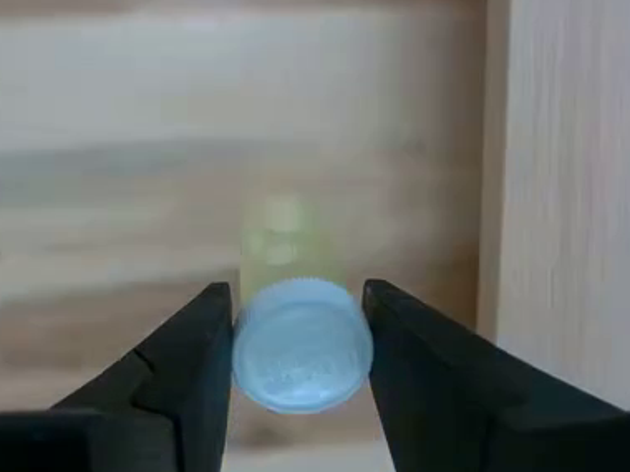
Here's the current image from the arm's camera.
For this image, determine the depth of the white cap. Roughly 3.7 inches
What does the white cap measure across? Roughly 1.0 inches
